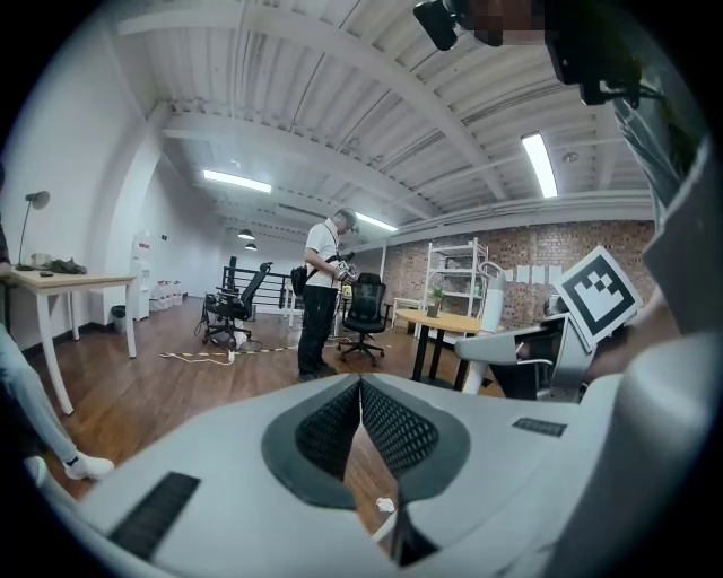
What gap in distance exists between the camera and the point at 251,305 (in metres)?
3.039

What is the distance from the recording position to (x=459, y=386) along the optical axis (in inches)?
78.34

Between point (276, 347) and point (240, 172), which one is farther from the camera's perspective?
point (240, 172)

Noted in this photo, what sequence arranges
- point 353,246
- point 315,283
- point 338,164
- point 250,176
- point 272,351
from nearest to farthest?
1. point 315,283
2. point 272,351
3. point 338,164
4. point 250,176
5. point 353,246

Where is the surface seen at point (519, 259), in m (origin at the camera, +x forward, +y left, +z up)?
(3.889, -4.561, 0.705)

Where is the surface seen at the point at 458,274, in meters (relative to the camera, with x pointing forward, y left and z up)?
(5.119, -3.129, 0.276)

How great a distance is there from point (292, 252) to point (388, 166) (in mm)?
6118

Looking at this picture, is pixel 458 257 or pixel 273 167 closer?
pixel 273 167

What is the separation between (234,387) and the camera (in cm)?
155.5

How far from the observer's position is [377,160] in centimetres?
374.7

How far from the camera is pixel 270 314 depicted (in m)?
5.479

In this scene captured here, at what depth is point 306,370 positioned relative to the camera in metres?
2.190

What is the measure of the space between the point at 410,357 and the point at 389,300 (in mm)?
4535

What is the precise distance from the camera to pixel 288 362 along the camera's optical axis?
8.285 ft

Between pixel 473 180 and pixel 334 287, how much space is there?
472.7cm

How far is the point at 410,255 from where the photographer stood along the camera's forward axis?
7.240m

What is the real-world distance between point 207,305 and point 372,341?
3.708 meters

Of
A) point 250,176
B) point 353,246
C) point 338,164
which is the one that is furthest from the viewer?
point 353,246

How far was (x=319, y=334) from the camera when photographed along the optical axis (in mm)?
2124

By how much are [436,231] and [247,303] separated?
6.578m

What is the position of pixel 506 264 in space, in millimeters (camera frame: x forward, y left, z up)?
(4192, -4331, 558)

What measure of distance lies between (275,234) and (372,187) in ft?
19.170
